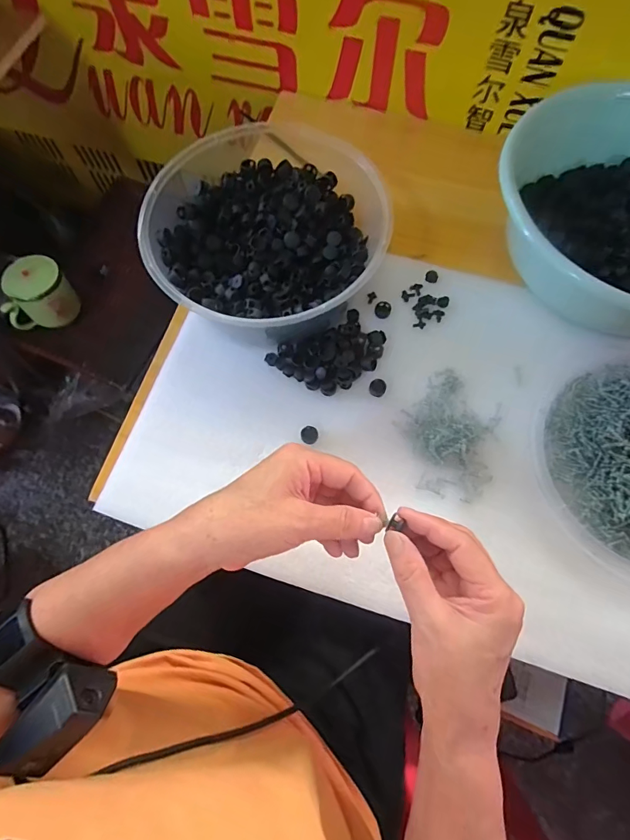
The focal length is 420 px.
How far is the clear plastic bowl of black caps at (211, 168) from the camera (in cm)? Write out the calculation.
Opposite edges: (137, 231), (391, 231)
Physical size ≈ 27.3 cm
Size in the image = 391 - 137 = 254 px
Distance = focal length * physical size / size in the image = 420 * 27.3 / 254 = 45.1 cm
